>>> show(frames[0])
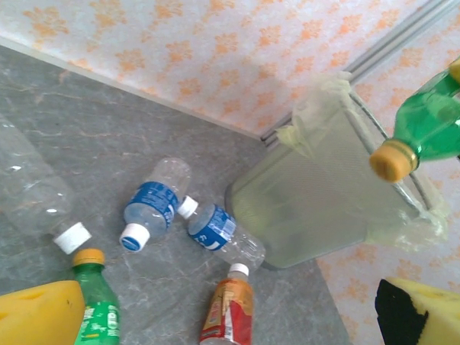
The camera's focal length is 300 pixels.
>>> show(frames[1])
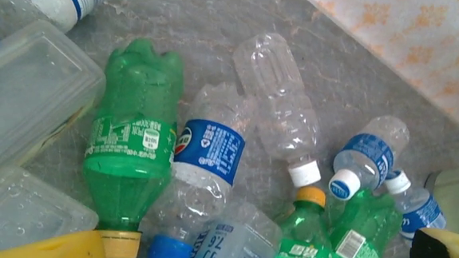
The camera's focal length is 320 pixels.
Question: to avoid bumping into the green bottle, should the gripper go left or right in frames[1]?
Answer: right

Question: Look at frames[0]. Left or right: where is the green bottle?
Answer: right

